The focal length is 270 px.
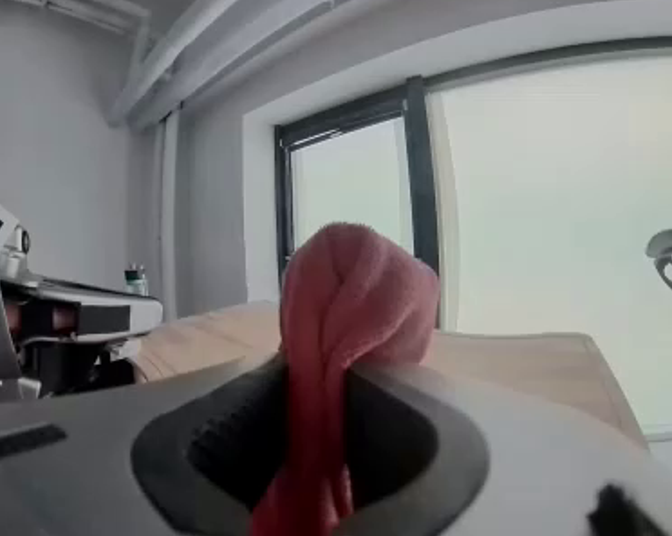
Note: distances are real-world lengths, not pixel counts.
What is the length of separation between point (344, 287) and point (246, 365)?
46 mm

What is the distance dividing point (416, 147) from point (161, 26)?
7.359ft

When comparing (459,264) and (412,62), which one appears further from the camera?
(459,264)

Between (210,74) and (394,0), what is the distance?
1007 millimetres

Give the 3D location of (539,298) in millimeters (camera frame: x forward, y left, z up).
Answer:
(1018, -841, -154)

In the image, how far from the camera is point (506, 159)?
39.83 inches

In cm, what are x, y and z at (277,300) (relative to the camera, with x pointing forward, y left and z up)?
(171.0, 36.6, -21.0)

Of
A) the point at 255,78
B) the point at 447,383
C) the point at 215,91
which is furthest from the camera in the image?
the point at 215,91

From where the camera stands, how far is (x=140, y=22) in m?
1.257

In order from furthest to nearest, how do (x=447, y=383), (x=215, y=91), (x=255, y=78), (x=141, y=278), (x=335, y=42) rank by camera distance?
(x=215, y=91), (x=255, y=78), (x=335, y=42), (x=141, y=278), (x=447, y=383)

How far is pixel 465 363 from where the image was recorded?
65.7 cm

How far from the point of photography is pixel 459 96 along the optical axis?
1061mm

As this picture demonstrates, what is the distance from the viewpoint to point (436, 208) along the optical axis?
3.705 feet

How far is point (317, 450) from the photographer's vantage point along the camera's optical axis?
9.6 cm

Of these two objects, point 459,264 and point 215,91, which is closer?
point 459,264

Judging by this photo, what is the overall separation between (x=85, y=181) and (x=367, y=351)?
94.13 inches

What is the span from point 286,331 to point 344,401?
1.32 inches

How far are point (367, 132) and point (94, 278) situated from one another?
2.138m

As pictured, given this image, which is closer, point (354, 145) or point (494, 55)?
point (494, 55)

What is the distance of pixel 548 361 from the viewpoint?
586 mm

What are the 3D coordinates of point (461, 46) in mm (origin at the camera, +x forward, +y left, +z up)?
(805, -515, 841)

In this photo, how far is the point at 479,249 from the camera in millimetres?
1139

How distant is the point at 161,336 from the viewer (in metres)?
0.874
